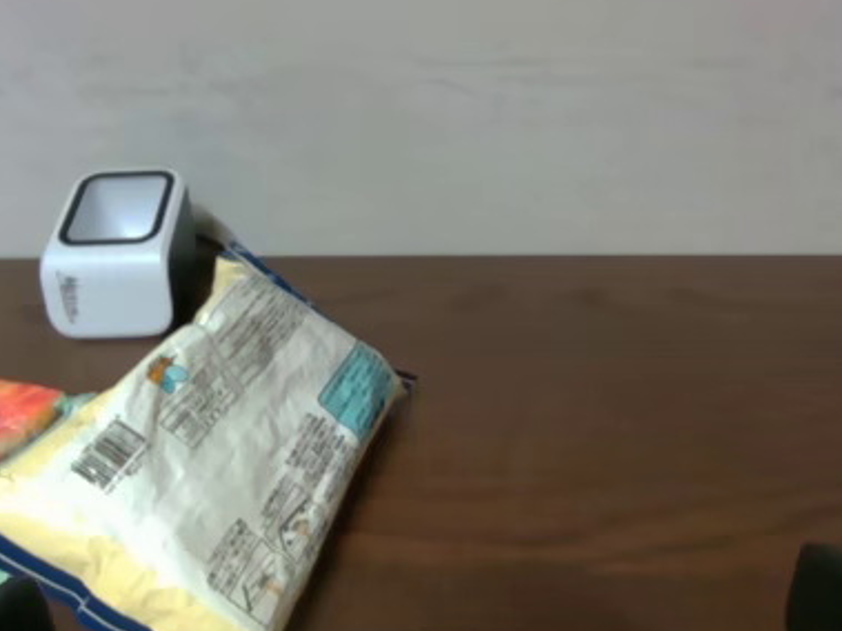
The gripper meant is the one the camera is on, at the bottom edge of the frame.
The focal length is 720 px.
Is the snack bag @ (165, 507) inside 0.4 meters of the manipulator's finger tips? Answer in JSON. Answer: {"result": true}
